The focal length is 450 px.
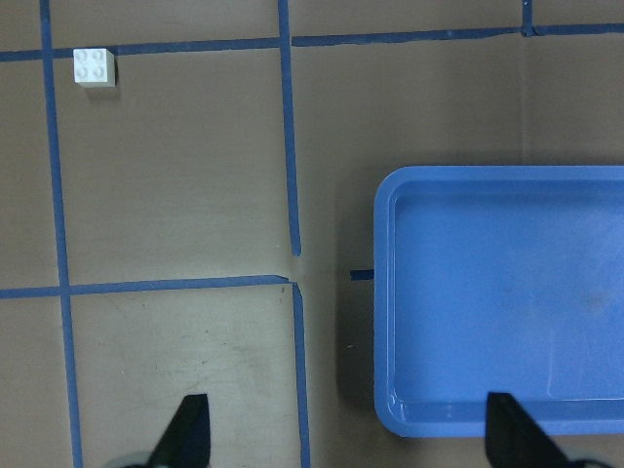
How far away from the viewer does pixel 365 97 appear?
18.29 inches

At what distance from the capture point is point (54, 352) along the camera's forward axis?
47.2cm

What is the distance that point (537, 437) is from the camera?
4.57 inches

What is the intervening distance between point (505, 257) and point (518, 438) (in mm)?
377

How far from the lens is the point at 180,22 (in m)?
0.460

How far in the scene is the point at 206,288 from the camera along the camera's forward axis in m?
0.471

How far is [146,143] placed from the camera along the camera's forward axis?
1.524 feet

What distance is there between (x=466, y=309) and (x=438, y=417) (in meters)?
0.113

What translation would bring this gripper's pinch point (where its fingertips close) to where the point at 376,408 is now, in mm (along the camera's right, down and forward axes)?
(48, 114, 285)

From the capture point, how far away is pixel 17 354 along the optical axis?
1.547 feet

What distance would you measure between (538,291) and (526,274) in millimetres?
22

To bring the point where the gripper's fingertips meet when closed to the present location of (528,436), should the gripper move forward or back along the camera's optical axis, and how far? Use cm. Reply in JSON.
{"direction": "back", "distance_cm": 4.3}

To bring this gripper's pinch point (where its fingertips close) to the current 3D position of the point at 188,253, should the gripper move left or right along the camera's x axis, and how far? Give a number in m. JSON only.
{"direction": "left", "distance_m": 0.145}

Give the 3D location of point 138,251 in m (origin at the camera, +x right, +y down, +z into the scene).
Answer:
(-0.184, 0.018, 0.469)

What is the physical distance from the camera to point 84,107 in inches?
18.22

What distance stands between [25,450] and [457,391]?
46.3cm

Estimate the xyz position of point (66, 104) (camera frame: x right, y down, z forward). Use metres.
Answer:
(-0.256, -0.132, 0.462)

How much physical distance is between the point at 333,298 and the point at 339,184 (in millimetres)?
119

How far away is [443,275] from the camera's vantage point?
0.471 m

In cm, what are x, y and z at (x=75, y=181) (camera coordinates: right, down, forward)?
(-24.9, -5.3, 46.5)

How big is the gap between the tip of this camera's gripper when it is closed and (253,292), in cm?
32.1

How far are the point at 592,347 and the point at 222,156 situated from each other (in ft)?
1.434
